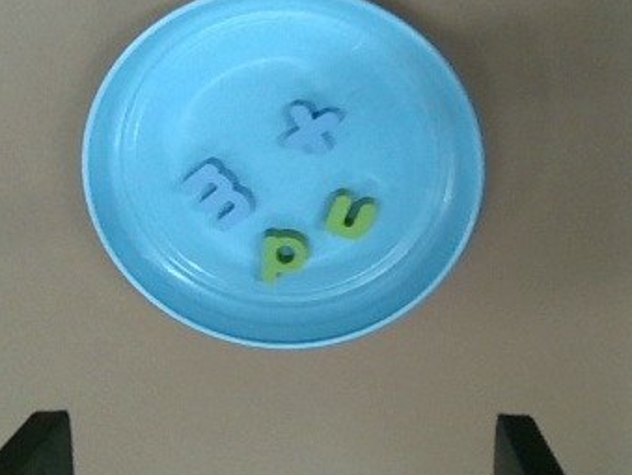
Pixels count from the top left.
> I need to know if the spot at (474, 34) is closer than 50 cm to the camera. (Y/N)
Y
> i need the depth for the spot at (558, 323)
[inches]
The camera is 17.0 in from the spot at (558, 323).
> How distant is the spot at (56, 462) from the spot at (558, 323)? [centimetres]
That's roughly 34.6 cm.
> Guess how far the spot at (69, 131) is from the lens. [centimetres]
The spot at (69, 131) sits about 37.6 cm away.
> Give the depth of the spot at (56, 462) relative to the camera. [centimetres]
It's roughly 14.8 cm from the lens.
